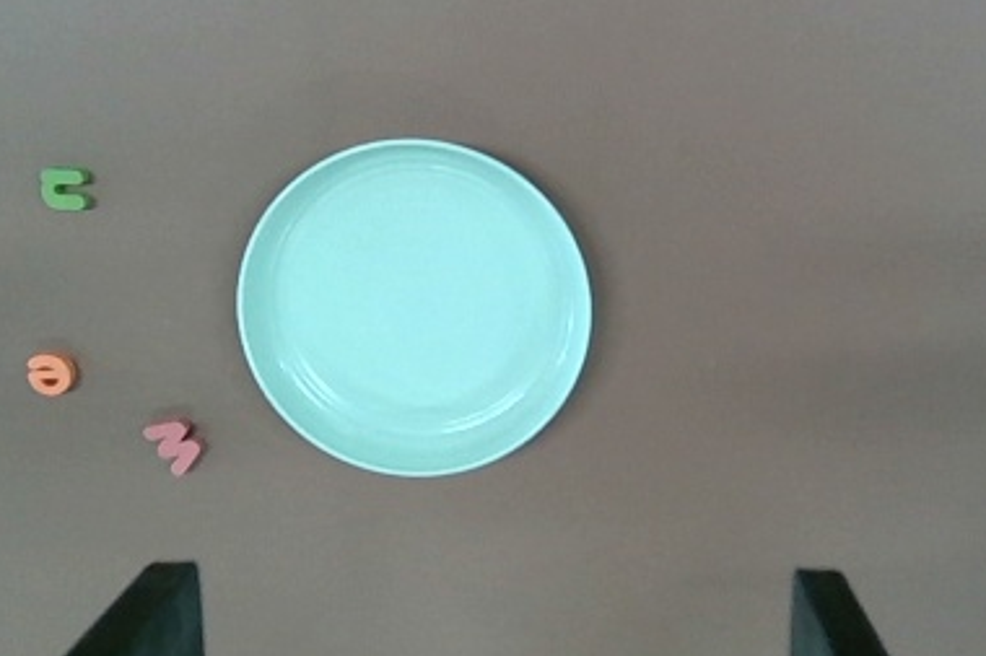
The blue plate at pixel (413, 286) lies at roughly 584 mm from the camera.
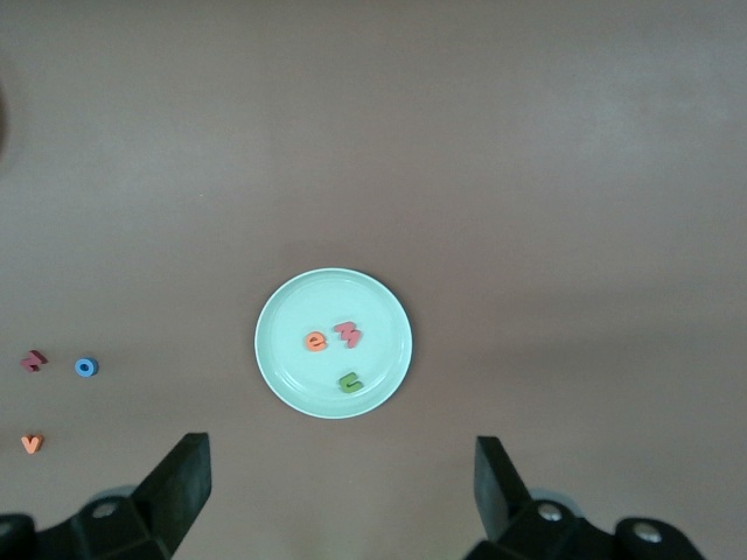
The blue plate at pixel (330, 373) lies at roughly 601 mm from the camera.
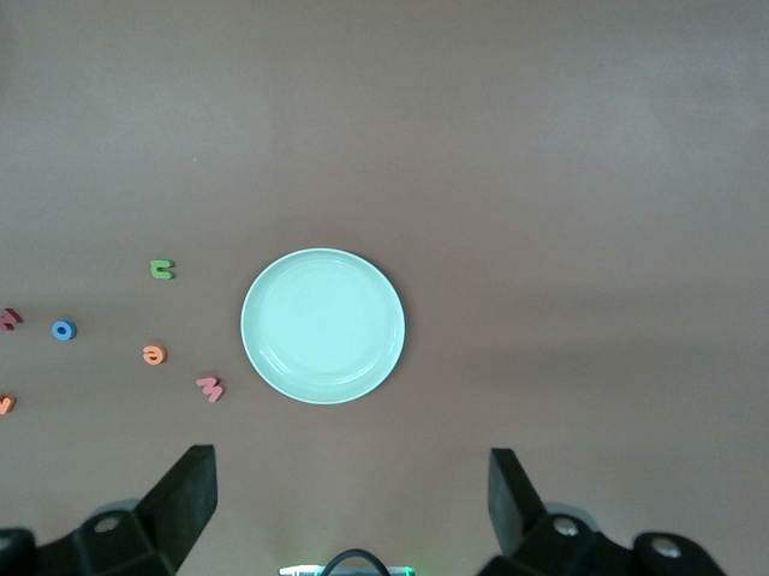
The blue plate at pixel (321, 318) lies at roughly 585 mm from the camera.
